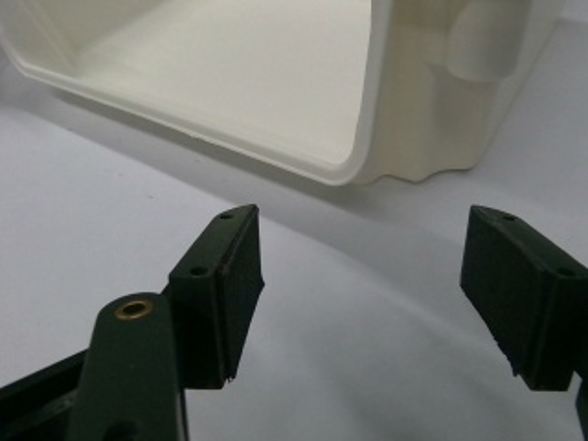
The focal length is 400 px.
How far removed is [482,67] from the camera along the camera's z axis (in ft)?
0.318

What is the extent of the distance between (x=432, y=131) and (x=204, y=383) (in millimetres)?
104

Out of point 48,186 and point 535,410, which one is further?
point 48,186

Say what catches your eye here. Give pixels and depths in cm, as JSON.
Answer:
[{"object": "bin", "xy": [243, 83], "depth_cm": 22.5}]

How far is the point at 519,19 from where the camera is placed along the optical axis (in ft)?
0.289

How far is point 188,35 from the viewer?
11.00 inches

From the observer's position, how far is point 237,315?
0.267ft

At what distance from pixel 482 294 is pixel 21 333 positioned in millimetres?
150

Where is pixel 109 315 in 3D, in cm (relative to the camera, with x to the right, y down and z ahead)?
(-3.0, 1.5, 6.8)

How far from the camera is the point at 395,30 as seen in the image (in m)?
0.100

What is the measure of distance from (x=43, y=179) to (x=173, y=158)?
2.56 inches

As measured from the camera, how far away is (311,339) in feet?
0.403

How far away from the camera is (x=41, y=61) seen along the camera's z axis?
0.805ft

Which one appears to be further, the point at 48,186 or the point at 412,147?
the point at 48,186

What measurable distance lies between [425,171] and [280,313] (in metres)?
0.076

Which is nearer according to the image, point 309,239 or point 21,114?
point 309,239

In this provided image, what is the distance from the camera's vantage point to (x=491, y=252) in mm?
83

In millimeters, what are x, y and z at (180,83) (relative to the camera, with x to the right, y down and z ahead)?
(-65, -80, 239)
